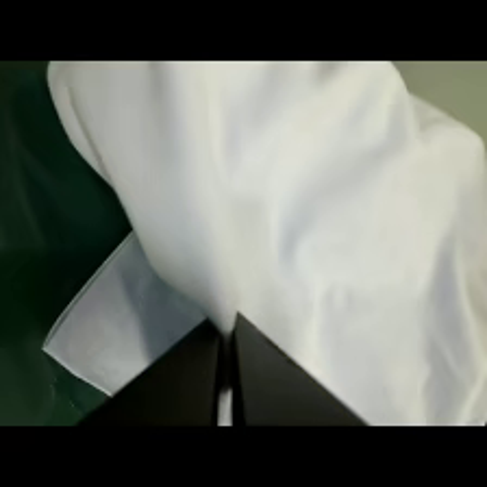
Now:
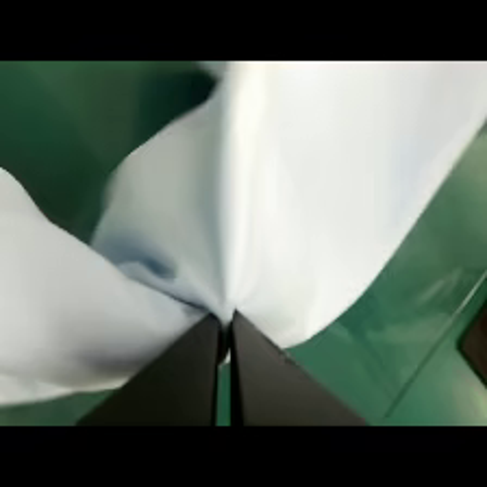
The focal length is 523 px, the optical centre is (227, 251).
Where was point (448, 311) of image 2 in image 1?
out of view
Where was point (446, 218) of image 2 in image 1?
out of view
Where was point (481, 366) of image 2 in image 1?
out of view
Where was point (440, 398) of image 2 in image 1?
out of view
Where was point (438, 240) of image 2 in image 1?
out of view
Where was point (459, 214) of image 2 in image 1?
out of view
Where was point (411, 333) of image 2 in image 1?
out of view
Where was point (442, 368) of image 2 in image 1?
out of view
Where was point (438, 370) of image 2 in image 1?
out of view
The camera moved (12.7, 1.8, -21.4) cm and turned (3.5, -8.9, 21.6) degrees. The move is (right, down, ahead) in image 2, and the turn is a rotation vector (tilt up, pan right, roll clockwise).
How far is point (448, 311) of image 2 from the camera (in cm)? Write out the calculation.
Same point in image 1: out of view, so can't triangulate
Depth ≈ 63.7 cm
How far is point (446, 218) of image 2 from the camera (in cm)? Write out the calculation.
Same point in image 1: out of view, so can't triangulate
Depth ≈ 65.6 cm
